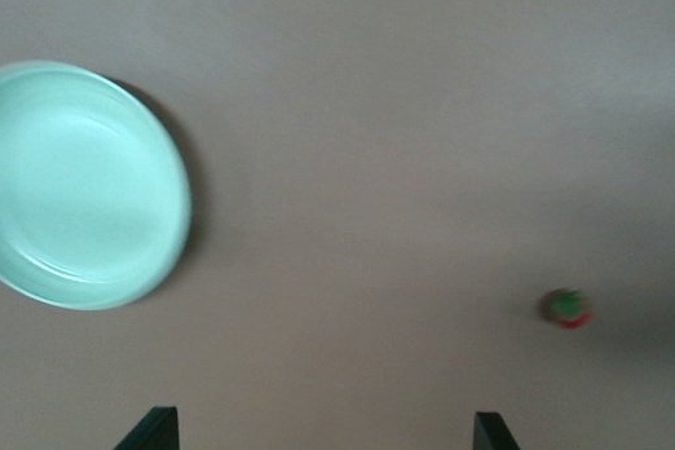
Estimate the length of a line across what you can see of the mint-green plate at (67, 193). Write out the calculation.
Real span ≈ 19.9 cm
Opposite edges: (65, 65), (65, 307)
Apparent span = 307 - 65 = 242 px
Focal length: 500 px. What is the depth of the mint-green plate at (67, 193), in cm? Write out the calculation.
Depth = focal length × real span / apparent span = 500 × 19.9 / 242 = 41.1 cm
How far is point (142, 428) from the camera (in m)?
0.134
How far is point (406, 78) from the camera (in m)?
0.397
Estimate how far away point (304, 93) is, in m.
0.402
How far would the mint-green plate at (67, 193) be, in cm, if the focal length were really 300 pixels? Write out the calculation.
Depth = focal length × real span / apparent span = 300 × 19.9 / 242 = 24.7 cm
